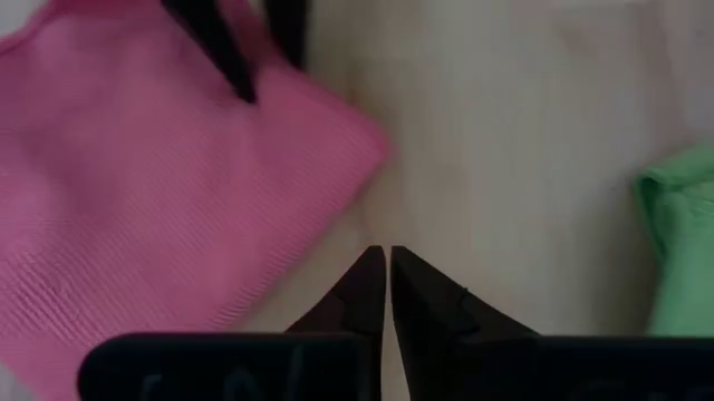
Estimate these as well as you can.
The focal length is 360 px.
What's the distance from my viewpoint to point (142, 126), in mm? Return JSON. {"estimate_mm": 143}
Estimate how far point (503, 368) lies from point (426, 276) in the physical scene. (in mm) Return JSON. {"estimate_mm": 40}
Of point (480, 324) and point (652, 324), which sits deeper in the scene? Return JSON. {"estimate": "point (652, 324)"}
If I'm looking through this camera, how far away is point (426, 276), in mm? Return JSON. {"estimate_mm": 82}
